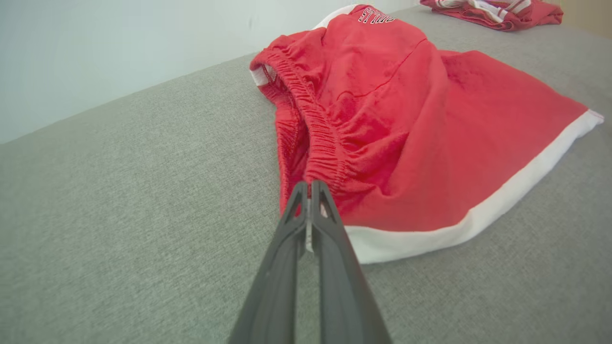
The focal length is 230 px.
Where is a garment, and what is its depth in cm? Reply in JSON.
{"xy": [430, 132], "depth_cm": 16.5}
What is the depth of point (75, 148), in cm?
21.6
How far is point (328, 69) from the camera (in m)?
0.232
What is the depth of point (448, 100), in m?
0.220
